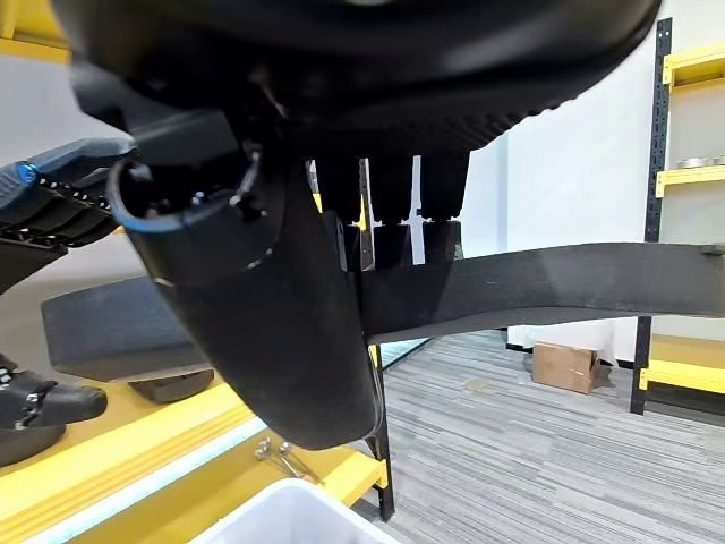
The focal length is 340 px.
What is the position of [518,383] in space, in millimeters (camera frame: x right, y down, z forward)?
(797, 519, 1756)

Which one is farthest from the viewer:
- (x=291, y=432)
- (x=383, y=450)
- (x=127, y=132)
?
(x=383, y=450)

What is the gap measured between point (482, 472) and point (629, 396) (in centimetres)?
87.8

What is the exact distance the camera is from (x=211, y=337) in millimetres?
61

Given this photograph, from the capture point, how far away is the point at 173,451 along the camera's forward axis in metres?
0.542

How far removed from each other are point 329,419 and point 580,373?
6.110 ft

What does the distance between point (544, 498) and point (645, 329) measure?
0.802 metres

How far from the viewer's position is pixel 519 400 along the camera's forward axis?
160.8 cm

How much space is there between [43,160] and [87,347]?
112 mm

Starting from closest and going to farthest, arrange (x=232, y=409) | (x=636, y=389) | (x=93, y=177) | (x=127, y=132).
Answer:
(x=127, y=132), (x=93, y=177), (x=232, y=409), (x=636, y=389)

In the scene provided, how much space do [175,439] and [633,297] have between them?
629mm

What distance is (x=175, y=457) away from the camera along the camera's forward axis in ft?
1.782

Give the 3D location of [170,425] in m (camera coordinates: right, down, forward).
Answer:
(-0.315, 0.236, 0.565)

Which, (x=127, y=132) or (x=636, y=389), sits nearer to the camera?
(x=127, y=132)

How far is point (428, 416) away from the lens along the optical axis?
60.46 inches

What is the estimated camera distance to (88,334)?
0.119 meters

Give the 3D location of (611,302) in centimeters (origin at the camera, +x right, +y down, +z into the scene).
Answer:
(6.6, 0.5, 9.2)

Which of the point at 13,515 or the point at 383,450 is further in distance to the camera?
the point at 383,450

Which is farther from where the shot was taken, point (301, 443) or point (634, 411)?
point (634, 411)

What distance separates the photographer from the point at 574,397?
1588mm

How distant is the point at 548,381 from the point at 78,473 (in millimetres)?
1811

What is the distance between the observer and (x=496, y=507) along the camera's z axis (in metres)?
1.059

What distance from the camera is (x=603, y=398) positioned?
1.558 metres
